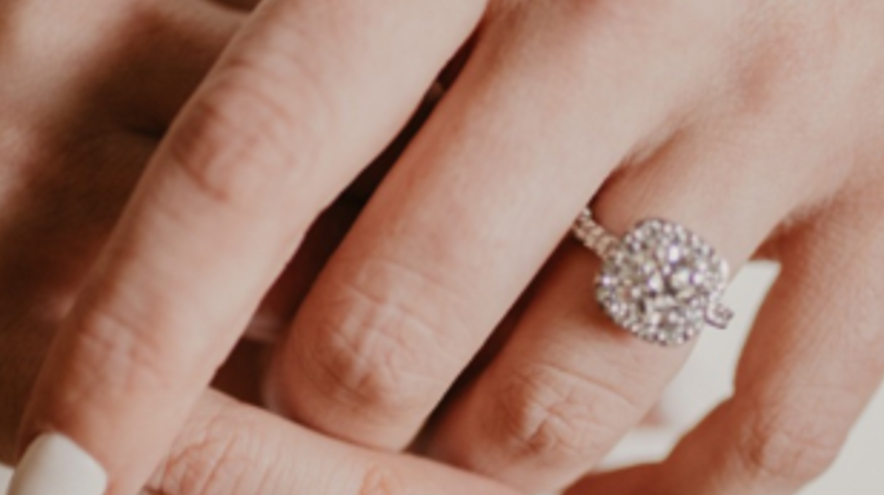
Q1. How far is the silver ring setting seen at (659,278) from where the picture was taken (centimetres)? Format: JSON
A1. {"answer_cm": 20.4}

